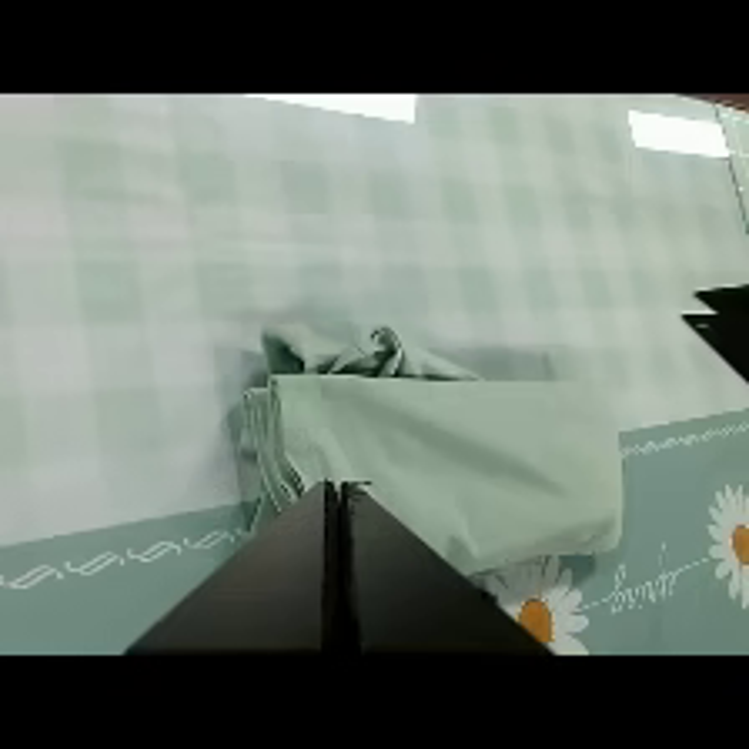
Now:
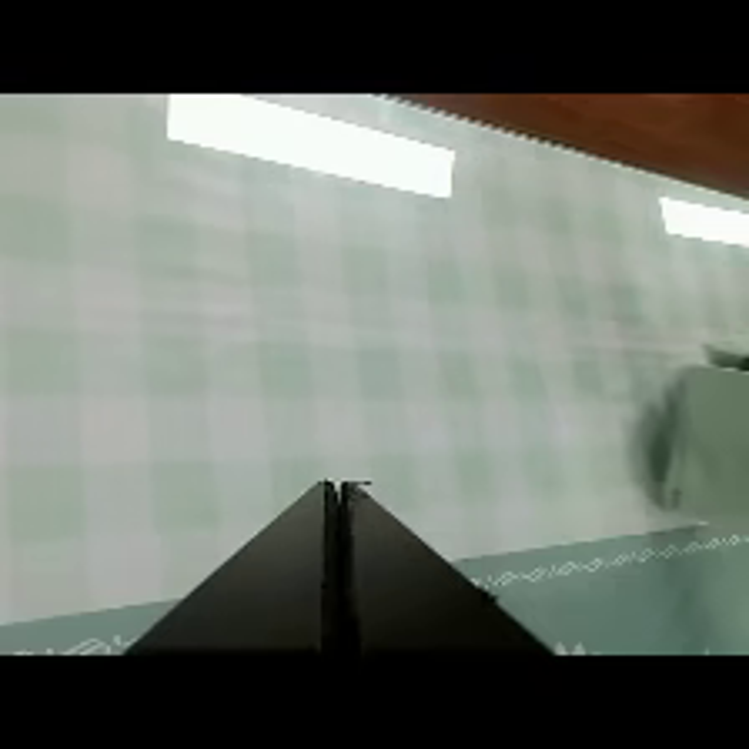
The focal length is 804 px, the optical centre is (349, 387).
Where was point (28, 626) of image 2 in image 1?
out of view
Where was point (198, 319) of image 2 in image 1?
[131, 243]
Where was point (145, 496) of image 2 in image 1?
[87, 424]
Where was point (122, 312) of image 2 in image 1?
[49, 240]
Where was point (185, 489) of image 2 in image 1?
[128, 415]
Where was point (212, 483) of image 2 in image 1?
[155, 408]
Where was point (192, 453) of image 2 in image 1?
[133, 379]
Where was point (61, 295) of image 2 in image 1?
out of view
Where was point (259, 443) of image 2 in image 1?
[202, 365]
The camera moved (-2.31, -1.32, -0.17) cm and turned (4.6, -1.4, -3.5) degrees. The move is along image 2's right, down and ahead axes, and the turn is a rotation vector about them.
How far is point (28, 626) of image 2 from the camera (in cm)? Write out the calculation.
In image 1: out of view, so can't triangulate
Depth by eye: about 40.0 cm
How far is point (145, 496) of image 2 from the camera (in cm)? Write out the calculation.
In image 1: (87, 424)
Lens distortion: small
With the camera's turn undone = (87, 424) rotated by (-4.6, 1.4, 3.5) degrees = (103, 473)
Shift in x = 103 - 145 = -42 px
Pixels from centre = 103 - 349 = -246 px
Depth = (focal length * move right - pixels from centre * move ahead) / shift = (804 * (-2.31) - (-246) * (-0.17)) / (-42) = (-1857.24 - 41.82) / (-42) = -1899.06 / (-42) = 45.2 cm
